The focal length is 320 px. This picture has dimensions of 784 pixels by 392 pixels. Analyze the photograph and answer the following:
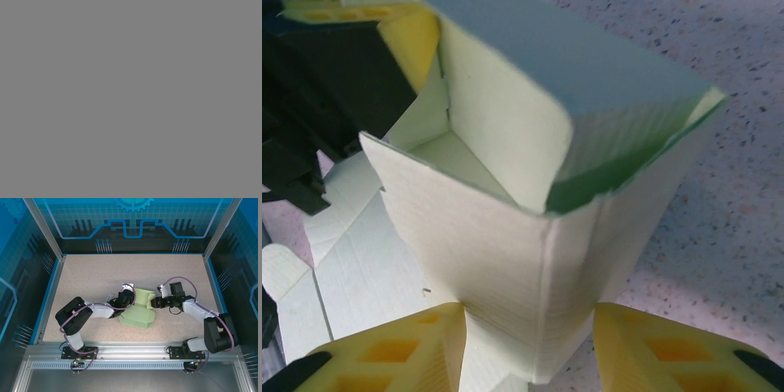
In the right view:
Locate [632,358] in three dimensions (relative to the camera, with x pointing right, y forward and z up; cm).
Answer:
(2.1, 6.2, -3.1)

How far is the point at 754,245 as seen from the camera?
0.132 m

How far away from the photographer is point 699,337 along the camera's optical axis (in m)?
0.068

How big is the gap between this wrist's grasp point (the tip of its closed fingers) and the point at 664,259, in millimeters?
87

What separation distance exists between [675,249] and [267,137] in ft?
0.573

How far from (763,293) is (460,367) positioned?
0.121 meters

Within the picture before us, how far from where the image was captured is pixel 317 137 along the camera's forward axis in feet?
0.479

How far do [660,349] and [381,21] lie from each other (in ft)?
0.496

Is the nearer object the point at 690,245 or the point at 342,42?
the point at 342,42

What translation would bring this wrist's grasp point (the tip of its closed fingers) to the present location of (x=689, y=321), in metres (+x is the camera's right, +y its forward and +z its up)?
(0.072, 0.047, -0.020)

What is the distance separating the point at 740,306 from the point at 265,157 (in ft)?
0.643

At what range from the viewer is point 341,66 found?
129 mm

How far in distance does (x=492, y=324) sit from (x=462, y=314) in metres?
0.014

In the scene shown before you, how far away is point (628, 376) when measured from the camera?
0.213 feet

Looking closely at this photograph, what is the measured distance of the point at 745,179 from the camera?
138mm

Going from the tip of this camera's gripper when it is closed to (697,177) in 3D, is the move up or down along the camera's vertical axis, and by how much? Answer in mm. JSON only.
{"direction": "up", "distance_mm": 45}

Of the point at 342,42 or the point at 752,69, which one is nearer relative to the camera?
the point at 342,42

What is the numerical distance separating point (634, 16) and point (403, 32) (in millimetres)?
129

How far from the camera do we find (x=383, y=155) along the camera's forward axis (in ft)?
0.241

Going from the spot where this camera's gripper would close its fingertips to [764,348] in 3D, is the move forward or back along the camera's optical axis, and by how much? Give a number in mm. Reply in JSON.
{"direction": "forward", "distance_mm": 32}

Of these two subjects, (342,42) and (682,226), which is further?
(682,226)

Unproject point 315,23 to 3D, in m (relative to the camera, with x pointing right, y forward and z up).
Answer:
(-0.080, 0.122, 0.068)

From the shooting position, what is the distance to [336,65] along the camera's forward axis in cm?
12.7

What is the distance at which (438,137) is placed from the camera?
0.211 m

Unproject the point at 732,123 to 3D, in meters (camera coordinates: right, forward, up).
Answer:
(0.095, 0.145, 0.035)
